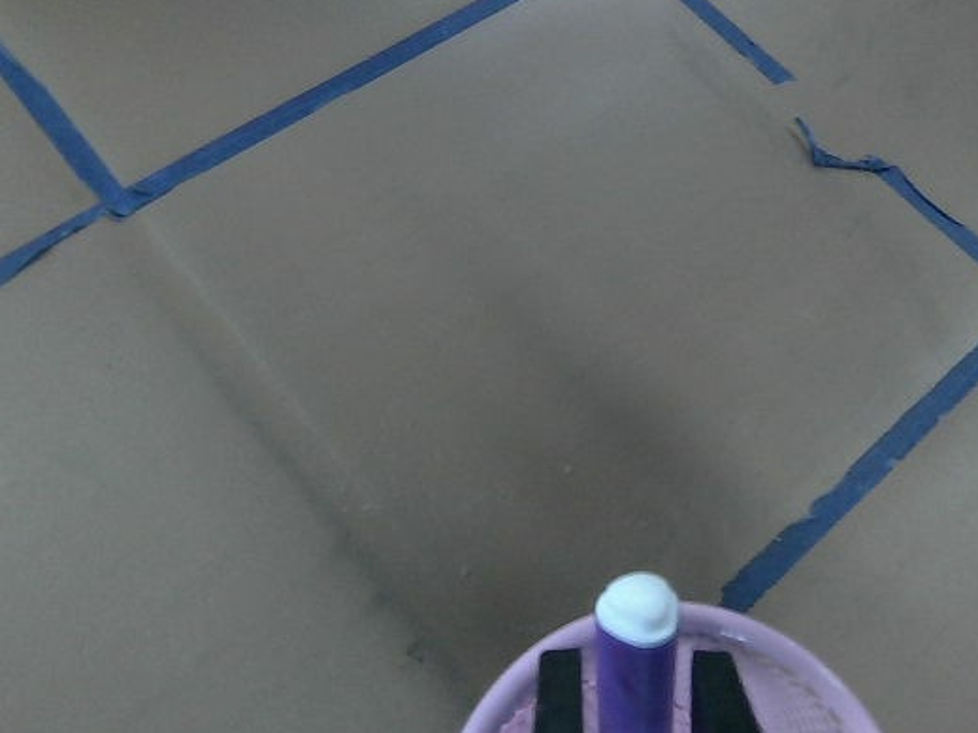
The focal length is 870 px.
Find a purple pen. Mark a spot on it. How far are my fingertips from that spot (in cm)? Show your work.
Where the fingertips would meet: at (645, 695), depth ≈ 16.0 cm
Purple pen: at (637, 605), depth ≈ 14.2 cm
Forward = object depth - fingertip depth = 14.2 - 16.0 = -1.8 cm
Right of the fingertips ≈ -0.3 cm
Down from the fingertips ≈ -2.1 cm
Distance = √(forward² + right² + down²) = √((-1.8)² + (-0.3)² + (-2.1)²) = 2.8 cm
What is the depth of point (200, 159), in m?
0.315
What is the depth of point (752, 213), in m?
0.334
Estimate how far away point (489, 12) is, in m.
0.360
